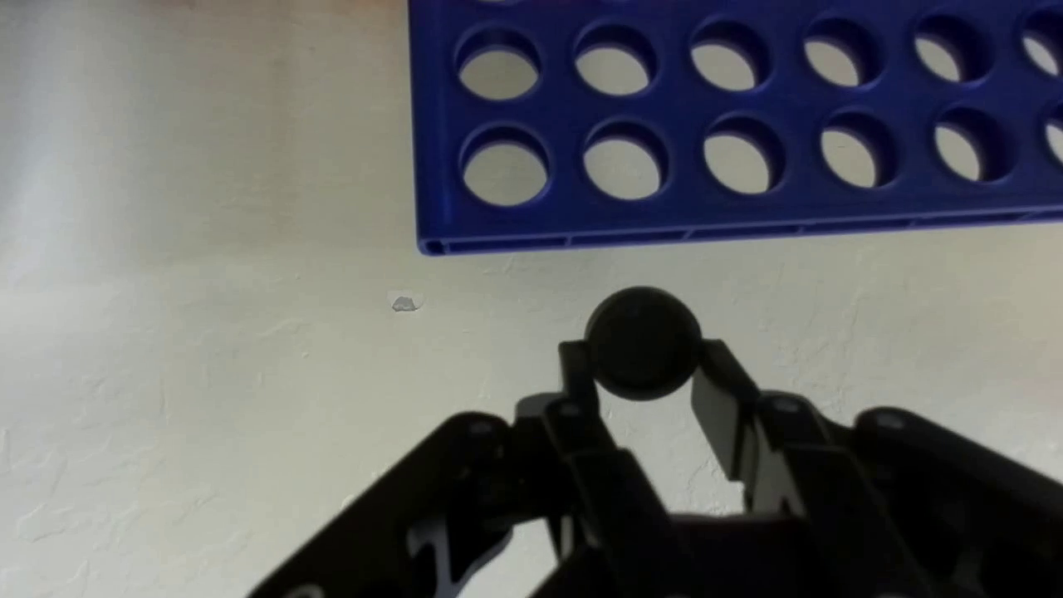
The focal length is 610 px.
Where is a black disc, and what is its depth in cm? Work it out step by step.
Location: (644, 343)
Edges: (585, 343), (701, 343)
Size in the image = 701 − 585 = 116 px
Physical size ≈ 3.0 cm
Depth = focal length × physical size ÷ size in the image = 610 × 3.0 ÷ 116 = 15.8 cm
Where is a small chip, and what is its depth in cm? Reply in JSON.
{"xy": [404, 304], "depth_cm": 34.8}
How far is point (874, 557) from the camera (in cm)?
7.7
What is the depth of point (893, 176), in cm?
17.9
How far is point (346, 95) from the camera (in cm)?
36.6
